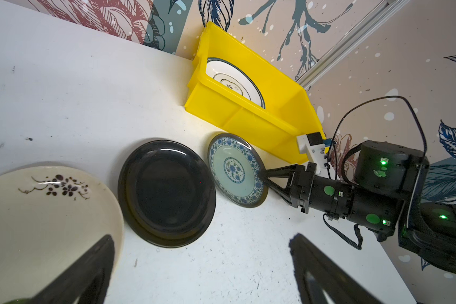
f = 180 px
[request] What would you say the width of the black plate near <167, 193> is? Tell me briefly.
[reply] The black plate near <167, 193> has a width of 14.9 centimetres.
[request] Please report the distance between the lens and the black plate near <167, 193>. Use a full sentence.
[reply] The camera depth at the black plate near <167, 193> is 27.3 centimetres.
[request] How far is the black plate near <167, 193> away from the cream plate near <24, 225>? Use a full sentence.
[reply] The cream plate near <24, 225> lies at a distance from the black plate near <167, 193> of about 15.7 centimetres.
